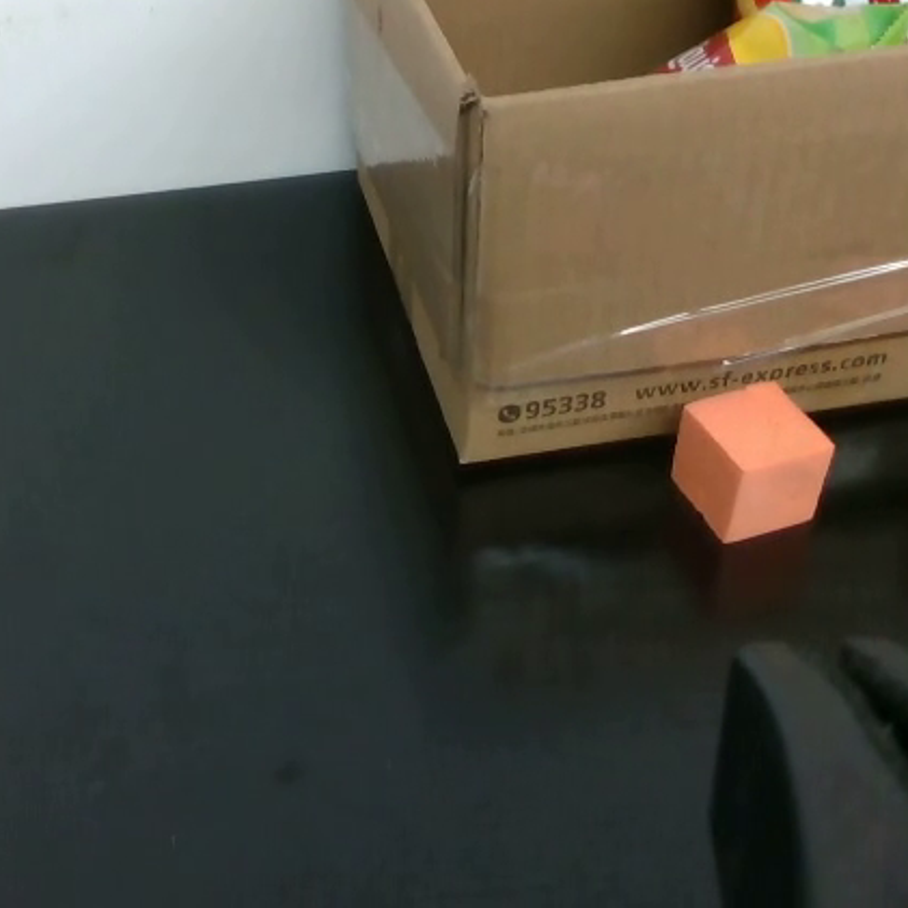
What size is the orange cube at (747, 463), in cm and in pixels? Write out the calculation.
True size ≈ 5.3 cm
Edge pixels: (677, 483), (828, 440)
Apparent size = √((828 - 677)² + (483 - 440)²) = 157 px
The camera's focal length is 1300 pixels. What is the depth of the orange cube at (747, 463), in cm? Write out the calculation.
Depth = focal length × true size / apparent size = 1300 × 5.3 / 157 = 43.9 cm
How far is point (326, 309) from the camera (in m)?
0.56
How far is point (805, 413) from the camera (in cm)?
50.0
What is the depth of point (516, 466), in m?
0.48
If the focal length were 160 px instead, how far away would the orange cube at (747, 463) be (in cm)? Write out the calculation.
Depth = focal length × true size / apparent size = 160 × 5.3 / 157 = 5.4 cm
